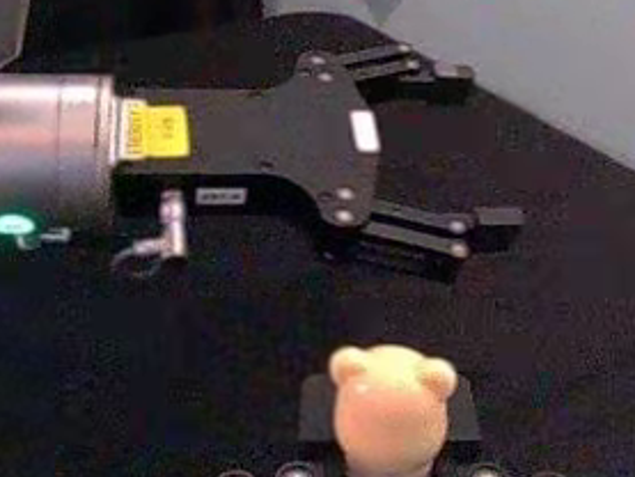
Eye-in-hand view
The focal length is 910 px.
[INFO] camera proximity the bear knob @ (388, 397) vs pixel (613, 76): the bear knob @ (388, 397)
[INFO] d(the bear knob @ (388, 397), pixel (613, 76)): 507 mm
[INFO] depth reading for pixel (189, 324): 456 mm
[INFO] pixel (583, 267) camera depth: 497 mm
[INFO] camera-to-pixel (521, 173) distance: 588 mm
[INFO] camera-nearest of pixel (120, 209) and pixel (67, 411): pixel (120, 209)
